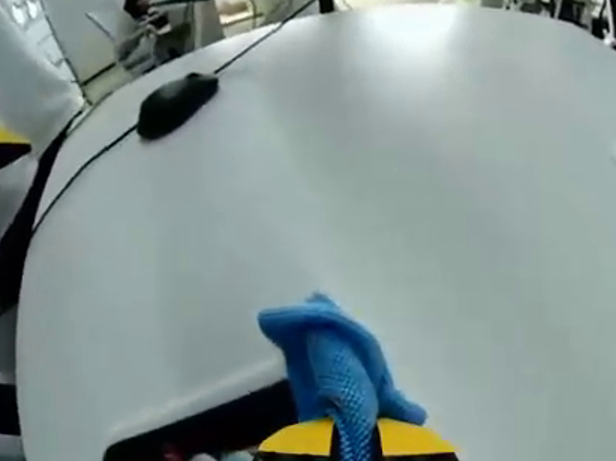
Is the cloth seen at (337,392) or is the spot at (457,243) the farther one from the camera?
the spot at (457,243)

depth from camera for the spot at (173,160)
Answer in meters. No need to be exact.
0.26 m

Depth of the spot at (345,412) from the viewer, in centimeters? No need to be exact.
9 cm

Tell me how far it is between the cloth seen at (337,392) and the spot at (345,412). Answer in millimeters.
8 mm

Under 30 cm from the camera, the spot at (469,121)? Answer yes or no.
yes

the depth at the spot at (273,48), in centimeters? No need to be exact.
37 cm

